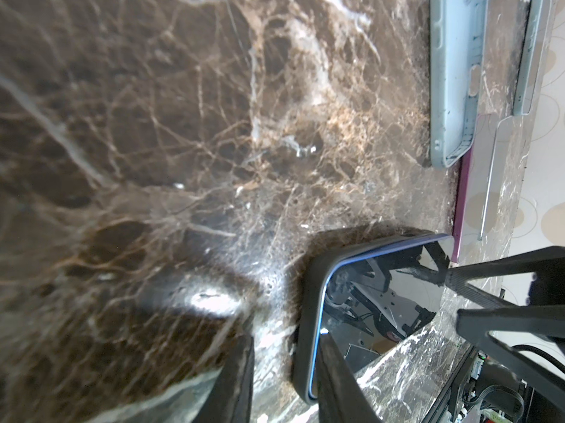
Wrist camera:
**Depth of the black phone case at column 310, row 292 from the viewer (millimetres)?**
109 mm

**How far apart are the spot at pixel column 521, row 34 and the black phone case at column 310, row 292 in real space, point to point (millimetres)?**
451 mm

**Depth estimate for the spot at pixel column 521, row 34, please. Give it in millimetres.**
315 mm

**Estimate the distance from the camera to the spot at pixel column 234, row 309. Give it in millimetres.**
92 mm

